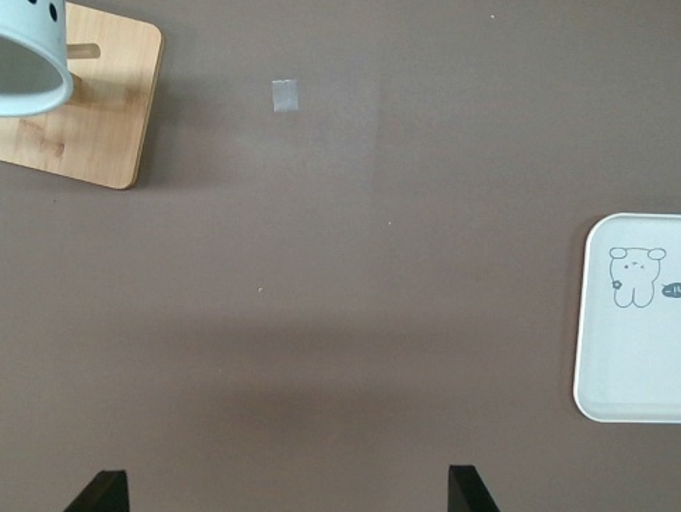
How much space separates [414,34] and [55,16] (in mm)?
356

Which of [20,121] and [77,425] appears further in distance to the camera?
[77,425]

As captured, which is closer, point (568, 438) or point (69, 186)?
point (69, 186)

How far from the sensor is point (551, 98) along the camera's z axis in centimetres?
54.6

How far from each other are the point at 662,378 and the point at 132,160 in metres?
0.59

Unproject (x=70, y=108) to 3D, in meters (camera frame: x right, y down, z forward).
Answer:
(-0.259, -0.142, 0.515)

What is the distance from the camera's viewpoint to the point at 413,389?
1.847 ft

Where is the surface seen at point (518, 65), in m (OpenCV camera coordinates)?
(0.174, -0.187, 0.541)

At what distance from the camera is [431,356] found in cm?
56.1

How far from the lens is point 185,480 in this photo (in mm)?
559

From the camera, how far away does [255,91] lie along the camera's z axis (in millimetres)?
530

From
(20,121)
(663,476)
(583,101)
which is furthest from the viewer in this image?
(663,476)

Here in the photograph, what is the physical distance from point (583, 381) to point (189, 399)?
411mm

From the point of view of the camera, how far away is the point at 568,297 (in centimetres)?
56.3

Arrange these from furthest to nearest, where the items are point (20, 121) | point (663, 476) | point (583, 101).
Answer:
point (663, 476), point (583, 101), point (20, 121)

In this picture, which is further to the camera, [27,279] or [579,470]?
[579,470]

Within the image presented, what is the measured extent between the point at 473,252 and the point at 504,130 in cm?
12.4

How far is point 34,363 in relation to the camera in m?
0.54

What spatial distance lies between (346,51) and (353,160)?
0.10m

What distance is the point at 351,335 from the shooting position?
1.821 feet

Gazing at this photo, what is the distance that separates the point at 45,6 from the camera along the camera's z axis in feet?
0.85

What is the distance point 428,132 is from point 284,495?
406 millimetres

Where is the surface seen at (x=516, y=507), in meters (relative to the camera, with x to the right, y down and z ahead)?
(0.191, 0.272, 0.579)
